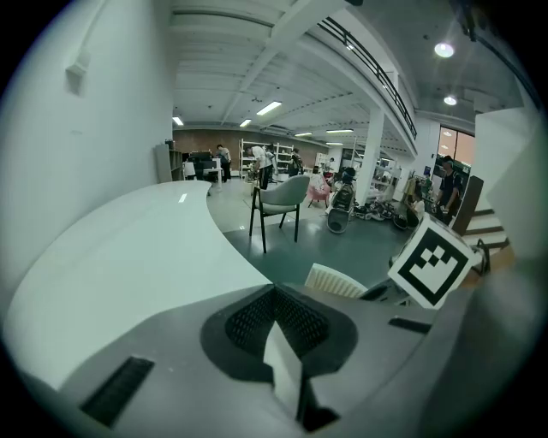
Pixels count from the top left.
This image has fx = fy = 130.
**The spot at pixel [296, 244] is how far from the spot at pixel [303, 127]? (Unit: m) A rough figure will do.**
5.6

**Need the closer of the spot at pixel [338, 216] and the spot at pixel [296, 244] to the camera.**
spot at pixel [296, 244]

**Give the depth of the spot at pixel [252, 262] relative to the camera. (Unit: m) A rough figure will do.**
1.2

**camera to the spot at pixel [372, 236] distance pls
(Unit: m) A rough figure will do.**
1.8

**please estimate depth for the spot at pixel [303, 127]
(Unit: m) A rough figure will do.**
4.9

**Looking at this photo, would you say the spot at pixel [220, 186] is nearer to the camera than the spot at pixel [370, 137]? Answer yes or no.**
no

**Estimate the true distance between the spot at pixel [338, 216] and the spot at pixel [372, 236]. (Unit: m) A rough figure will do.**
0.7

